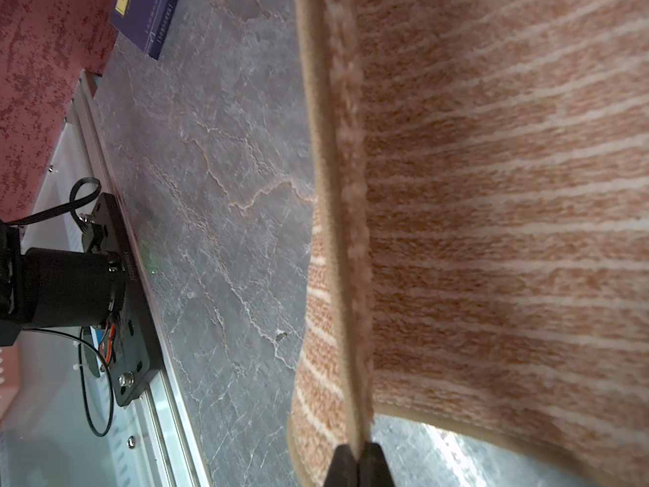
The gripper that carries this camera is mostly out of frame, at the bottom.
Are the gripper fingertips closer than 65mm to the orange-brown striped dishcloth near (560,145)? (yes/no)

No.

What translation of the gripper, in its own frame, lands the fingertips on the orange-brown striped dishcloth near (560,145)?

71mm right; 75mm up; 60mm forward.

